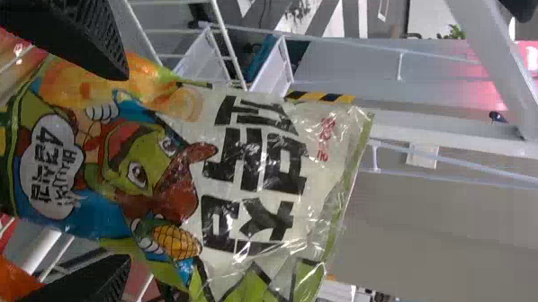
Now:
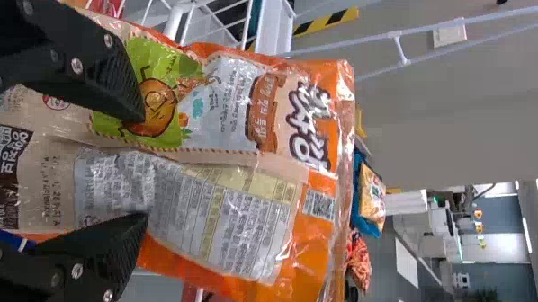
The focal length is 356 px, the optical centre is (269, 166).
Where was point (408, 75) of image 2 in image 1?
[376, 182]
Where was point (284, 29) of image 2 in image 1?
[279, 88]
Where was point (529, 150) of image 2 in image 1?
[458, 287]
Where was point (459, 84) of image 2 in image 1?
[416, 208]
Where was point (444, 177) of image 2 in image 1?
[377, 282]
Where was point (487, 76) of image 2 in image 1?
[442, 210]
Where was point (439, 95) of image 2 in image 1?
[396, 211]
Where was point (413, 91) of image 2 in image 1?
[374, 197]
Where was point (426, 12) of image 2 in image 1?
hidden
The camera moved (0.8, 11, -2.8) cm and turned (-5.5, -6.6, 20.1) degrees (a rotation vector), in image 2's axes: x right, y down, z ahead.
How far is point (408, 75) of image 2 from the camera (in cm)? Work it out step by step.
Same point in image 1: (376, 182)
Lens distortion: small
Corrected for the turn = (376, 182) rotated by (5.5, 6.6, -20.1) degrees = (415, 101)
Shift in y = 101 − 75 = 26 px
Pixels from centre = 101 − 166 = -65 px
Depth = (focal length × move down − pixels from centre × move ahead) / shift = (356 × 11 − (-65) × (-2.8)) / 26 = (3916 − 182) / 26 = 3734 / 26 = 143.6 cm
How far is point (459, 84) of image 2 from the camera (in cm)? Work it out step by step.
Same point in image 1: (416, 208)
Lens distortion: small
Corrected for the turn = (416, 208) rotated by (5.5, 6.6, -20.1) degrees = (466, 112)
Shift in y = 112 − 84 = 28 px
Pixels from centre = 112 − 166 = -54 px
Depth = (focal length × move down − pixels from centre × move ahead) / shift = (356 × 11 − (-54) × (-2.8)) / 28 = (3916 − 151.2) / 28 = 3764.8 / 28 = 134.5 cm
